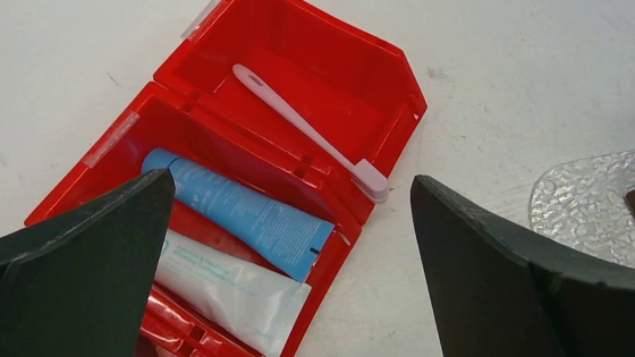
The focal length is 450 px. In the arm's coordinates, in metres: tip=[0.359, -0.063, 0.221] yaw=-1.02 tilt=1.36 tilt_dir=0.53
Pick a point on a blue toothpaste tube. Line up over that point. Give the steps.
Blue toothpaste tube: pixel (282, 234)
Going straight down, the gripper lands at: (278, 269)
Error right in the picture ~ 0.002 m
Error up in the picture ~ 0.022 m
Picture right, in the arm's axes = (cos(yaw), sin(yaw)) = (cos(-1.02), sin(-1.02)) = (0.523, -0.852)
Picture up, in the arm's axes = (-sin(yaw), cos(yaw)) = (0.852, 0.523)
Move = error right * picture right + error up * picture up = 0.002 * (0.523, -0.852) + 0.022 * (0.852, 0.523) = (0.020, 0.010) m
Target = tip + move = (0.359, -0.063) + (0.020, 0.010) = (0.379, -0.053) m
Distance to move = sqrt(0.020**2 + 0.010**2) = 0.022 m
Already lined up (within 0.02 m)? 0.022 >= 0.02, so no
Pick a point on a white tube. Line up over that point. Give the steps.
White tube: pixel (245, 297)
Going straight down, the gripper lands at: (278, 269)
Error right in the picture ~ -0.021 m
Error up in the picture ~ -0.019 m
Picture right, in the arm's axes = (cos(yaw), sin(yaw)) = (cos(-1.02), sin(-1.02)) = (0.523, -0.852)
Picture up, in the arm's axes = (-sin(yaw), cos(yaw)) = (0.852, 0.523)
Move = error right * picture right + error up * picture up = -0.021 * (0.523, -0.852) + (-0.019) * (0.852, 0.523) = (-0.027, 0.008) m
Target = tip + move = (0.359, -0.063) + (-0.027, 0.008) = (0.332, -0.055) m
Distance to move = sqrt((-0.027)**2 + 0.008**2) = 0.028 m
Already lined up (within 0.02 m)? 0.028 >= 0.02, so no
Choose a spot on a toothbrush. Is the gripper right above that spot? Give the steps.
Toothbrush: pixel (369, 178)
Going straight down, the gripper lands at: (278, 269)
Error right in the picture ~ 0.056 m
Error up in the picture ~ 0.053 m
Picture right, in the arm's axes = (cos(yaw), sin(yaw)) = (cos(-1.02), sin(-1.02)) = (0.523, -0.852)
Picture up, in the arm's axes = (-sin(yaw), cos(yaw)) = (0.852, 0.523)
Move = error right * picture right + error up * picture up = 0.056 * (0.523, -0.852) + 0.053 * (0.852, 0.523) = (0.074, -0.020) m
Target = tip + move = (0.359, -0.063) + (0.074, -0.020) = (0.433, -0.083) m
Distance to move = sqrt(0.074**2 + (-0.020)**2) = 0.077 m
Lined up (within 0.02 m)? 0.077 >= 0.02, so no
